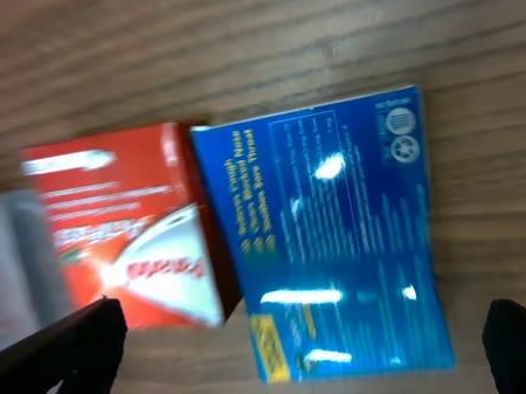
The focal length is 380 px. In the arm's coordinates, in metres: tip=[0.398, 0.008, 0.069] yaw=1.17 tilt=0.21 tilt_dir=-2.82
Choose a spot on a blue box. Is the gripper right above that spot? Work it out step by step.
Blue box: pixel (315, 170)
Going straight down, the gripper lands at: (317, 240)
Offset right in the picture ≈ -0.001 m
Offset up in the picture ≈ 0.027 m
Picture right, in the arm's axes = (cos(yaw), sin(yaw)) = (cos(1.17), sin(1.17)) = (0.390, 0.921)
Picture up, in the arm's axes = (-sin(yaw), cos(yaw)) = (-0.921, 0.390)
Move = offset right × picture right + offset up × picture up = -0.001 × (0.390, 0.921) + 0.027 × (-0.921, 0.390) = (-0.025, 0.010) m
Goal = tip + move = (0.398, 0.008) + (-0.025, 0.010) = (0.373, 0.018) m
Distance to move = √((-0.025)² + 0.010²) = 0.027 m
Lined up (within 0.02 m)? 0.027 ≥ 0.02, so no
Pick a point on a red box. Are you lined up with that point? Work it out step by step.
Red box: pixel (140, 247)
Going straight down, the gripper lands at: (317, 240)
Offset right in the picture ≈ -0.074 m
Offset up in the picture ≈ -0.011 m
Picture right, in the arm's axes = (cos(yaw), sin(yaw)) = (cos(1.17), sin(1.17)) = (0.390, 0.921)
Picture up, in the arm's axes = (-sin(yaw), cos(yaw)) = (-0.921, 0.390)
Move = offset right × picture right + offset up × picture up = -0.074 × (0.390, 0.921) + (-0.011) × (-0.921, 0.390) = (-0.019, -0.072) m
Goal = tip + move = (0.398, 0.008) + (-0.019, -0.072) = (0.379, -0.064) m
Distance to move = √((-0.019)² + (-0.072)²) = 0.074 m
Lined up (within 0.02 m)? 0.074 ≥ 0.02, so no
